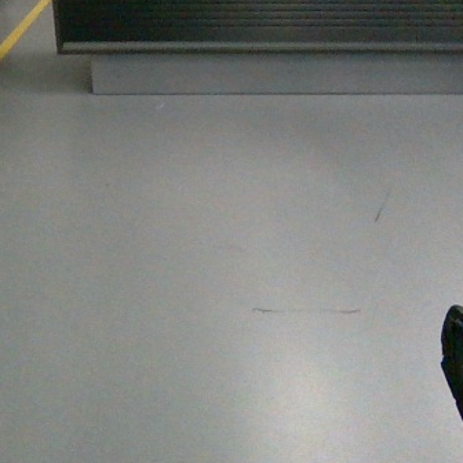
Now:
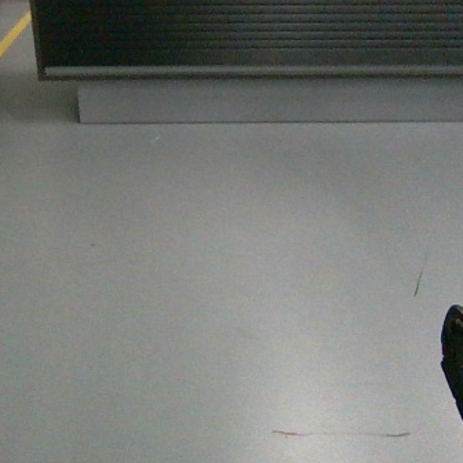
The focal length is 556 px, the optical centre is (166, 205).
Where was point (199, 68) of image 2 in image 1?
[199, 43]
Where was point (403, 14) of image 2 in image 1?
out of view
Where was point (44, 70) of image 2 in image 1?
[62, 45]
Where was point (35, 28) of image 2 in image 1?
[55, 6]
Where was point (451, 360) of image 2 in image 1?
on the gripper
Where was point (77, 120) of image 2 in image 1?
[91, 92]
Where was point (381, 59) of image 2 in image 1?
[360, 37]
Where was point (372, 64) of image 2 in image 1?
[353, 40]
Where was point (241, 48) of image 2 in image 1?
[237, 26]
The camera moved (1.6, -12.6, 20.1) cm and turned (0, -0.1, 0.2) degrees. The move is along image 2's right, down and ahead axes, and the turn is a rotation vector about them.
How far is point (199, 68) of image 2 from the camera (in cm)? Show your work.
Same point in image 1: (199, 43)
Lens distortion: small
Corrected for the turn = (199, 43) rotated by (0, 0.1, -0.2) degrees = (199, 43)
Parallax in y = 43 - 68 = -25 px
Pixels from centre = 43 - 205 = -162 px
Depth = (focal length * move down - pixels from centre * move ahead) / parallax = (556 * (-12.6) - (-162) * 20.1) / (-25) = (-7005.6 - (-3256.2)) / (-25) = -3749.4 / (-25) = 150.0 cm
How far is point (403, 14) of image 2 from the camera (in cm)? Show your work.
Same point in image 1: out of view, so can't triangulate
Estimated depth ~ 146.3 cm
